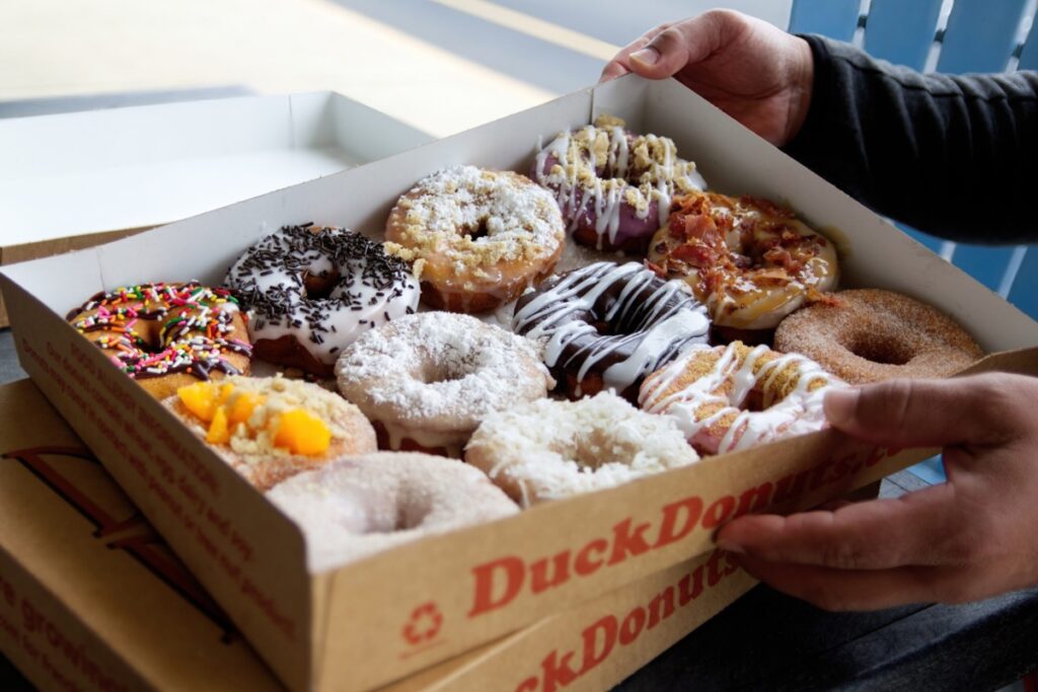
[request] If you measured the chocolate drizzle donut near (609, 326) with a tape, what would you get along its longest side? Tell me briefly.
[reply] Roughly 85 mm at its longest.
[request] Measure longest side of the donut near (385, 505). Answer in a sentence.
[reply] It comes to about 73 mm.
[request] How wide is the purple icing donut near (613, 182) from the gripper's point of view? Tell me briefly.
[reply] Around 87 mm, I'd say.
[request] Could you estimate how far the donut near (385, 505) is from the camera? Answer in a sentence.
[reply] The donut near (385, 505) sits about 497 mm away.
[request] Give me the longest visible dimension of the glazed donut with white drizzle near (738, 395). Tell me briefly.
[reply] Probably 84 mm.
